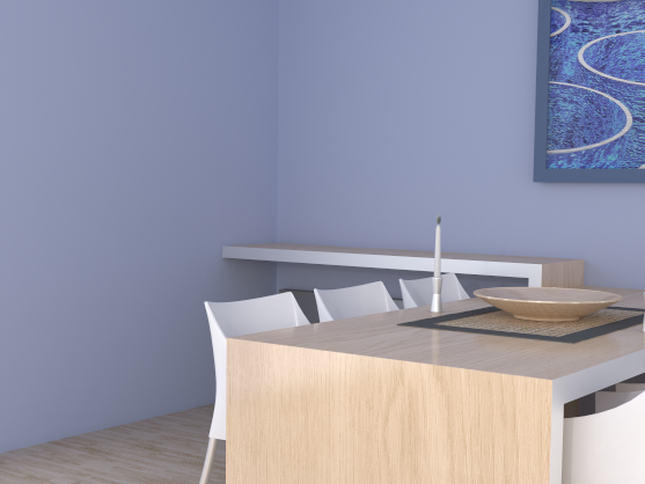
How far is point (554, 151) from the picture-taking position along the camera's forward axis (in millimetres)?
4759

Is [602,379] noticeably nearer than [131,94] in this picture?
Yes

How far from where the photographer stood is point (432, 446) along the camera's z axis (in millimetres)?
2558

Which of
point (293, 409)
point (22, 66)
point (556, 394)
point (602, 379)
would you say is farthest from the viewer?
point (22, 66)

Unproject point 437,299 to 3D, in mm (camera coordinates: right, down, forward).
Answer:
(406, 204, 3644)

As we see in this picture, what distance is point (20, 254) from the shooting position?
14.5ft

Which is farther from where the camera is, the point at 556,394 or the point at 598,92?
the point at 598,92

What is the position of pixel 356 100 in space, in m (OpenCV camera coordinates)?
(0.18, -0.75, 5.48)

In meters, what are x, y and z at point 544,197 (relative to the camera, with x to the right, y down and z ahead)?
(1.05, -0.21, 4.87)

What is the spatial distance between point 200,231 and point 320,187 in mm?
738

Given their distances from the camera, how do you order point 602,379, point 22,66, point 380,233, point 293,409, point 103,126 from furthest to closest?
1. point 380,233
2. point 103,126
3. point 22,66
4. point 293,409
5. point 602,379

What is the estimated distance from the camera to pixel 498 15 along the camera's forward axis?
4981 mm

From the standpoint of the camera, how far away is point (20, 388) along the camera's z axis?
4.44 metres

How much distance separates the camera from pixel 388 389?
8.63 feet

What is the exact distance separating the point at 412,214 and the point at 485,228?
422 millimetres

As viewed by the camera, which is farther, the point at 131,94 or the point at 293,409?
the point at 131,94

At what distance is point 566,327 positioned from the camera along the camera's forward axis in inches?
129

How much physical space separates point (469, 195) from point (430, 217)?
249 millimetres

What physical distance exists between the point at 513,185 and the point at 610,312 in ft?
4.47

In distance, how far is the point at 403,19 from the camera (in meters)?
5.30

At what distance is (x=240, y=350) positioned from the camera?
2.93 meters

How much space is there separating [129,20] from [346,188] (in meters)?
1.45

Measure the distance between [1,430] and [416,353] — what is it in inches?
93.7
